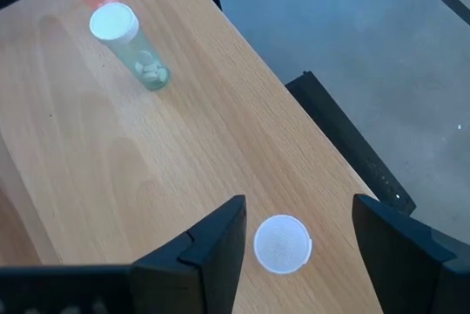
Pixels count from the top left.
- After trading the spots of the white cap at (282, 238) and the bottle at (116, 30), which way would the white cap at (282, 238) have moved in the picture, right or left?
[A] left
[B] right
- A
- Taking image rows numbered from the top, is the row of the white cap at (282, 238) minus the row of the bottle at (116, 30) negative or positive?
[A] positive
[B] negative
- A
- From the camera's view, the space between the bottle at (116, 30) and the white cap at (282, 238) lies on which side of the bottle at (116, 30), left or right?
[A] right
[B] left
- A
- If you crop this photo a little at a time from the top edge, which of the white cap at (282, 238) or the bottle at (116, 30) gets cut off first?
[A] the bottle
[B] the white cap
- A
